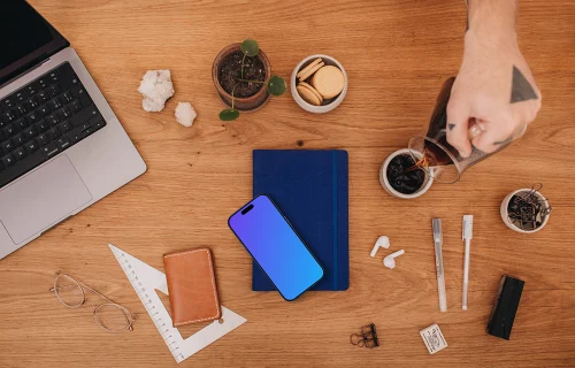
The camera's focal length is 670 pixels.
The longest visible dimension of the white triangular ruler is 20.6 centimeters.
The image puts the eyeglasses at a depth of 96.5 centimeters.
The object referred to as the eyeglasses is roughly 13.2 centimeters long.
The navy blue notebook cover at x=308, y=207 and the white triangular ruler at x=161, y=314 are 26.4 centimeters apart.
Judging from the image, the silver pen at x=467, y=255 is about 13.7 centimeters long.
